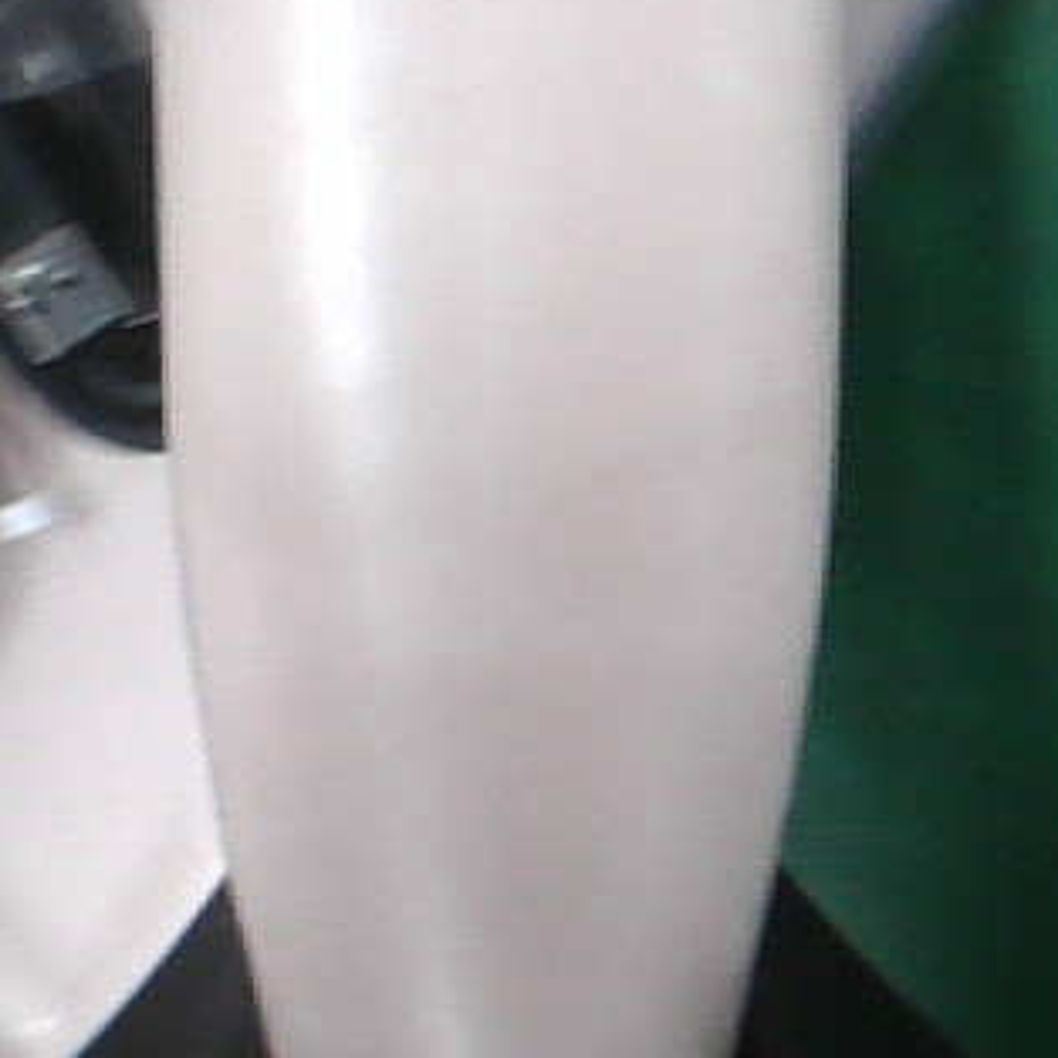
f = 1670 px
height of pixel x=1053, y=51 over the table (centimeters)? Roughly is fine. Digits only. 0
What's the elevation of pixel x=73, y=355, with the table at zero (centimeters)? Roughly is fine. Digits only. 2
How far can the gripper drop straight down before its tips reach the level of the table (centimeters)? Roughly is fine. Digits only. 11
